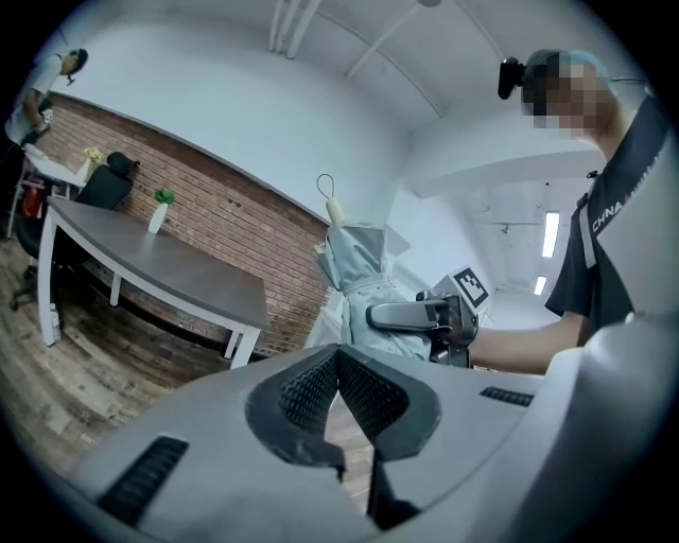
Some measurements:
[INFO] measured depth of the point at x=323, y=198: 49 inches.
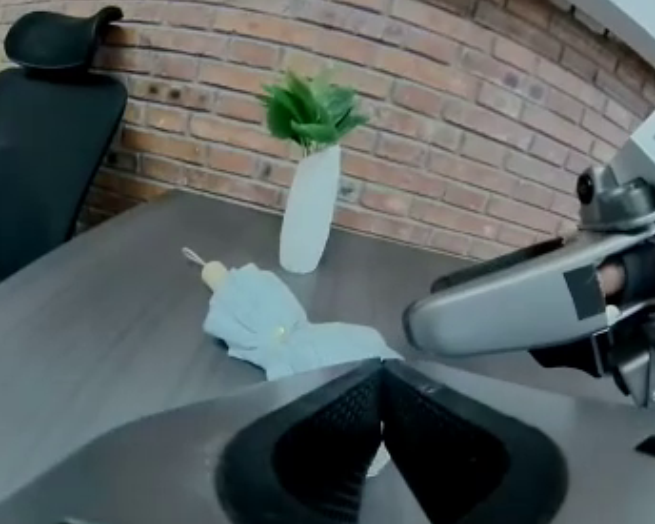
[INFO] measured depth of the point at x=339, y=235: 25 inches.
